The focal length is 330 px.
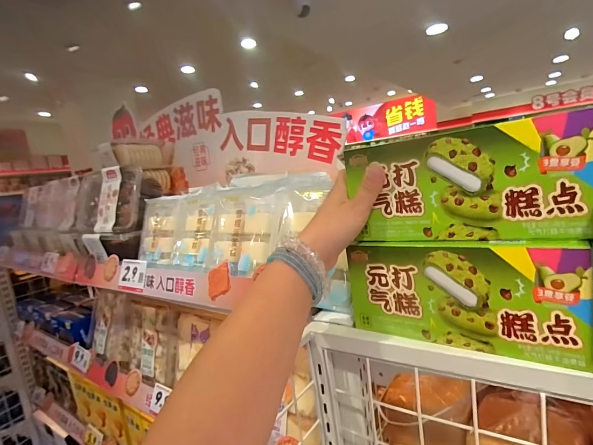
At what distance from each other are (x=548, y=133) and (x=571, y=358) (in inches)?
6.64

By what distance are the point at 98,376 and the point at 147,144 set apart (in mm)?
623

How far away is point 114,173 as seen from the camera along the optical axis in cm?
73.3

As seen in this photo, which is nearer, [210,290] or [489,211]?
[489,211]

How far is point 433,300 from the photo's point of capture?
299 millimetres

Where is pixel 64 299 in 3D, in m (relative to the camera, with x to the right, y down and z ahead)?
(-0.736, 0.246, 1.085)

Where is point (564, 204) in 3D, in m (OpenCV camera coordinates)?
(0.200, -0.013, 0.242)

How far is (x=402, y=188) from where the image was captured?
309 millimetres

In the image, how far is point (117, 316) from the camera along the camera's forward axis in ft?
2.76

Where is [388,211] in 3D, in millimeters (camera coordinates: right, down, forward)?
(89, -10, 320)

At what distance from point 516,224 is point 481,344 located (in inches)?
4.19

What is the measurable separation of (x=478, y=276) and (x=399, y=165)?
0.12 metres

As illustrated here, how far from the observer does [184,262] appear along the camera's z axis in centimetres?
58.4

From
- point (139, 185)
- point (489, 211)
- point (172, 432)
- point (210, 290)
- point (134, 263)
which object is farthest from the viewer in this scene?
point (139, 185)

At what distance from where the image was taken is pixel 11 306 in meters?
1.05

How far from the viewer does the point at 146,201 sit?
0.70m

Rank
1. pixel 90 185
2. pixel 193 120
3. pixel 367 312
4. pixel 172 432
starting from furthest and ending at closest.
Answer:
pixel 193 120 > pixel 90 185 > pixel 367 312 > pixel 172 432

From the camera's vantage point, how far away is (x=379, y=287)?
33.0 centimetres

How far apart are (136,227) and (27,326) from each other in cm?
72.6

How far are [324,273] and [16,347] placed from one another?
4.054ft

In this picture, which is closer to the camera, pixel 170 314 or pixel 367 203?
pixel 367 203

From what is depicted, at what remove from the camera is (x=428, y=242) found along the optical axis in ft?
0.99
